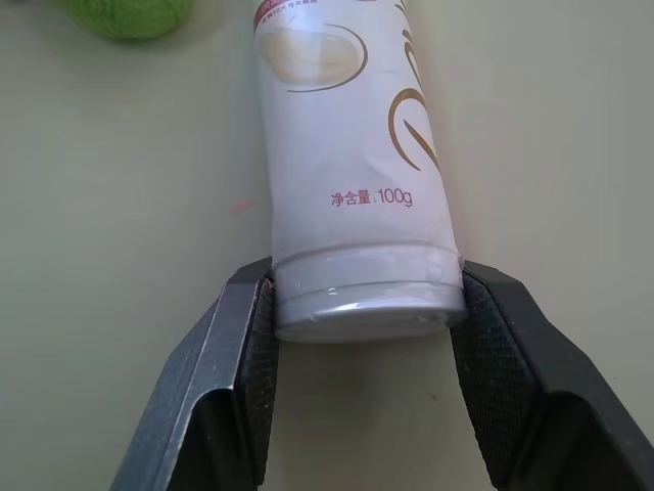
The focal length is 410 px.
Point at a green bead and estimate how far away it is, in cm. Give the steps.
Pixel: (117, 19)
Opposite edges: (76, 19), (186, 19)
Apparent span = 186 - 76 = 110 px
Physical span ≈ 3.2 cm
Depth = focal length * physical span / apparent span = 410 * 3.2 / 110 = 11.9 cm
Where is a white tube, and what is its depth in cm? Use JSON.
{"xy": [366, 263], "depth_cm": 7.7}
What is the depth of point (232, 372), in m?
0.061
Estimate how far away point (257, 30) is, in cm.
10.8
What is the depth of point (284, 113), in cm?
9.6
